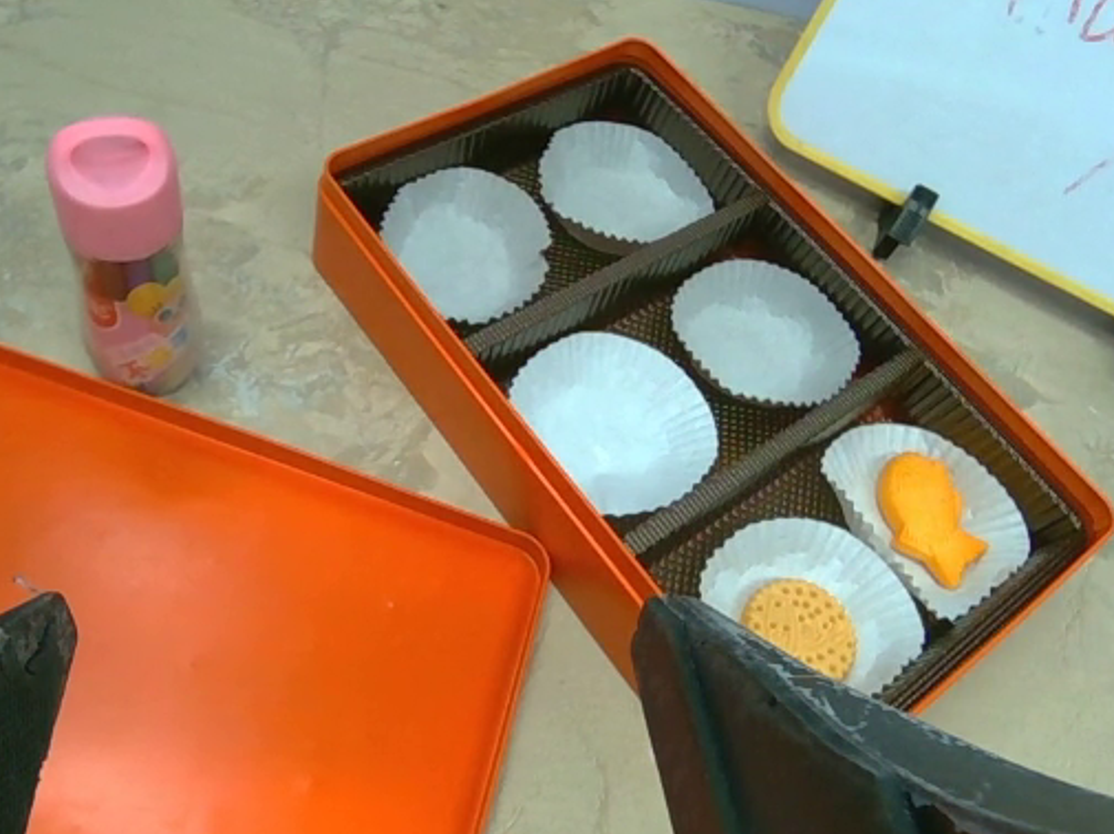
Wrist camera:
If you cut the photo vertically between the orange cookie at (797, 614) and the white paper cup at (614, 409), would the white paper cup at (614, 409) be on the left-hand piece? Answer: yes
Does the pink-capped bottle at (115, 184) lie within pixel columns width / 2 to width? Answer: no
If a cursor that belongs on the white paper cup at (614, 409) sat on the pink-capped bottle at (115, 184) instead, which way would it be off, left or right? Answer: left
